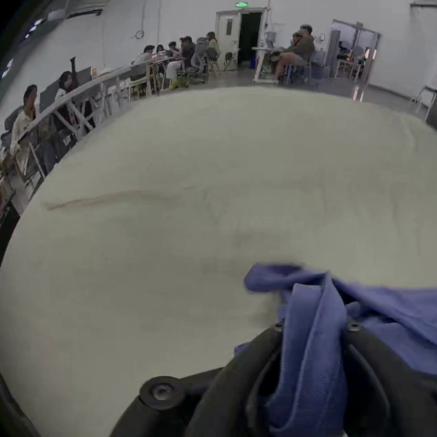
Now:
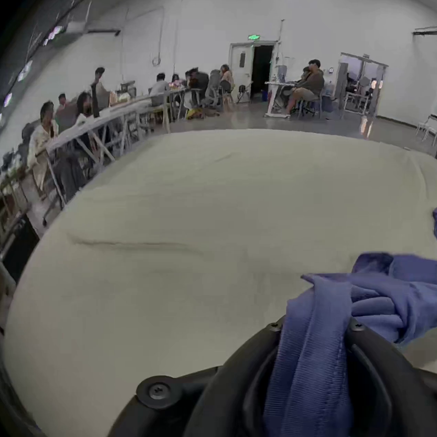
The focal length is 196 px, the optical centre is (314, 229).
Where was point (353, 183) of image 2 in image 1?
[336, 134]
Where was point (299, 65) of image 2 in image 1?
[289, 31]
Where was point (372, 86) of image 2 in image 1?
[365, 55]
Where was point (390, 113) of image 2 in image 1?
[384, 82]
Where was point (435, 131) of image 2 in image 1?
[429, 103]
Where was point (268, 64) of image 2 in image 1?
[257, 31]
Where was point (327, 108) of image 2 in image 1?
[317, 74]
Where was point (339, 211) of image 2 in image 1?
[318, 157]
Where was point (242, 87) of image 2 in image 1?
[228, 55]
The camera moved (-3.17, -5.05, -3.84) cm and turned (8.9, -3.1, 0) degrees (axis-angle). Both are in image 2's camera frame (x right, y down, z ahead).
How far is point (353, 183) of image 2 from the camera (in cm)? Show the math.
In image 1: (336, 134)
Lens distortion: too large to triangulate
Depth by eye ≈ 62.3 cm
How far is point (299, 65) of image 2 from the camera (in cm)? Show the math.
In image 1: (289, 31)
Lens distortion: too large to triangulate
Depth by eye ≈ 476.4 cm
